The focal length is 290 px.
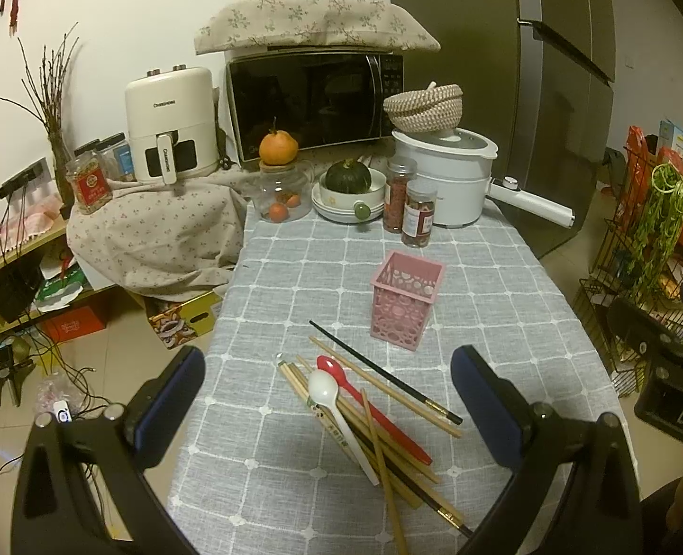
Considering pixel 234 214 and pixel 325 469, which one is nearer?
pixel 325 469

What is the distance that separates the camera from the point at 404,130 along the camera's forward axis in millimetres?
534

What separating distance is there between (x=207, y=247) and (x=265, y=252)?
9.82 inches

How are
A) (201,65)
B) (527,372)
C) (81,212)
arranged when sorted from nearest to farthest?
(527,372)
(81,212)
(201,65)

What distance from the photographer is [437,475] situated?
0.24 m

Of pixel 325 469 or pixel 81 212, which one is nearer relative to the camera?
pixel 325 469

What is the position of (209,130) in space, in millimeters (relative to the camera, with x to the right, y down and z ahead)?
(-320, -360, 594)

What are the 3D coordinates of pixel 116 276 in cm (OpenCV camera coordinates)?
(-56.8, 0.2, 57.9)

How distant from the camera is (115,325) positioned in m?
0.77

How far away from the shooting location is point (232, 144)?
2.072 feet

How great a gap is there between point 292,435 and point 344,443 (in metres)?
0.06

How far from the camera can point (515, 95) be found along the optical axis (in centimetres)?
51.6

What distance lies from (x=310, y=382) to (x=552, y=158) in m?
0.83

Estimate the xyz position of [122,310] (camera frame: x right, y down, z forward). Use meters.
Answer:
(-0.779, 0.126, 0.820)

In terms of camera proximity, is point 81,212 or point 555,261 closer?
point 81,212

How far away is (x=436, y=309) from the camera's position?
42.3 centimetres

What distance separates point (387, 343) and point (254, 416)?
19.5 cm

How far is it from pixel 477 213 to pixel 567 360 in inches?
14.50

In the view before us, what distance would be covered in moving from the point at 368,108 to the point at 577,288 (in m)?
1.00

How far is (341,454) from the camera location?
10.46 inches

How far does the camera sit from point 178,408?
0.08 m

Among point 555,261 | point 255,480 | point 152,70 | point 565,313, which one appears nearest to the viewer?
point 255,480

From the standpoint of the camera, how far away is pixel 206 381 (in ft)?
1.08
